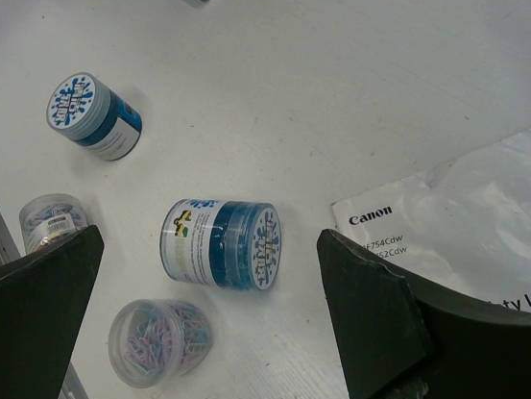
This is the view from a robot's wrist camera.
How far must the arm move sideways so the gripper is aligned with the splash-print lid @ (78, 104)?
Left 13 cm.

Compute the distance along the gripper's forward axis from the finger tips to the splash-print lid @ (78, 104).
21 cm.

